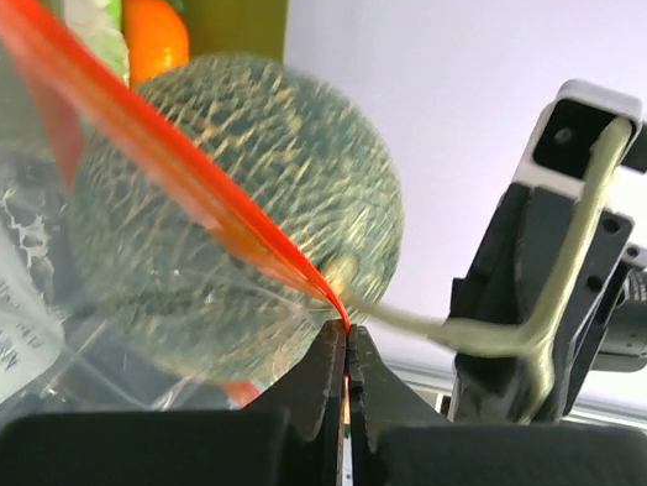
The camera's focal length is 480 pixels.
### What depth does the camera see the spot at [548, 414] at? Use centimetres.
Close to 16.8 centimetres.

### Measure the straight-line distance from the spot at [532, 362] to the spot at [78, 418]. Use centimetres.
My estimate is 16.0 centimetres.

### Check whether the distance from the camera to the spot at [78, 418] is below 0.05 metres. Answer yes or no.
yes

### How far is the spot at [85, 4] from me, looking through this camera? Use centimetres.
Around 29.7 centimetres.

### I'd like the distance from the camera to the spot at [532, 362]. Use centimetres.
The depth is 16.4 centimetres.

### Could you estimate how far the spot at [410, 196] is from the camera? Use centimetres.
The spot at [410, 196] sits about 66.5 centimetres away.

